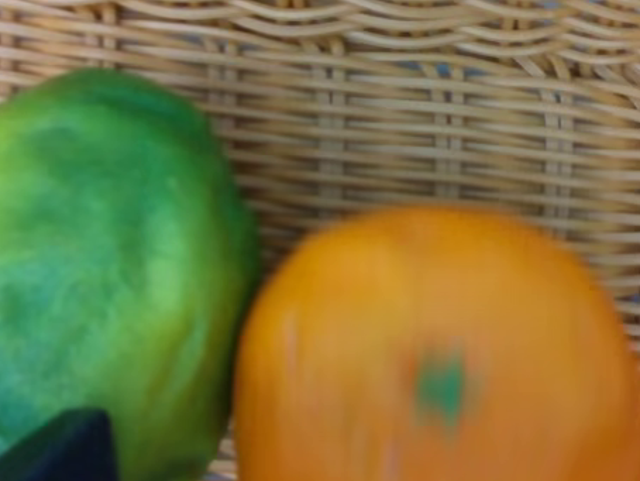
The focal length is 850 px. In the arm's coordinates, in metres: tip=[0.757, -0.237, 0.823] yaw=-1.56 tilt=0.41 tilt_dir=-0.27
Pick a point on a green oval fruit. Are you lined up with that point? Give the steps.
Green oval fruit: pixel (86, 267)
Where the gripper would land: (423, 421)
Error right in the image ~ -0.051 m
Error up in the image ~ 0.026 m
Image right, in the arm's axes = (cos(yaw), sin(yaw)) = (cos(-1.56), sin(-1.56)) = (0.011, -1.000)
Image up, in the arm's axes = (-sin(yaw), cos(yaw)) = (1.000, 0.011)
Move = error right * image right + error up * image up = -0.051 * (0.011, -1.000) + 0.026 * (1.000, 0.011) = (0.025, 0.051) m
Target = tip + move = (0.757, -0.237) + (0.025, 0.051) = (0.782, -0.186) m
Length of the move = sqrt(0.025**2 + 0.051**2) = 0.057 m
Lined up (within 0.02 m)? 0.057 >= 0.02, so no
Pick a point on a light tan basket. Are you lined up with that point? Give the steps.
Light tan basket: pixel (451, 11)
Where the gripper would land: (423, 421)
Error right in the image ~ 0.013 m
Error up in the image ~ 0.078 m
Image right, in the arm's axes = (cos(yaw), sin(yaw)) = (cos(-1.56), sin(-1.56)) = (0.011, -1.000)
Image up, in the arm's axes = (-sin(yaw), cos(yaw)) = (1.000, 0.011)
Move = error right * image right + error up * image up = 0.013 * (0.011, -1.000) + 0.078 * (1.000, 0.011) = (0.078, -0.012) m
Target = tip + move = (0.757, -0.237) + (0.078, -0.012) = (0.835, -0.249) m
Length of the move = sqrt(0.078**2 + (-0.012)**2) = 0.079 m
Lined up (within 0.02 m)? 0.079 >= 0.02, so no
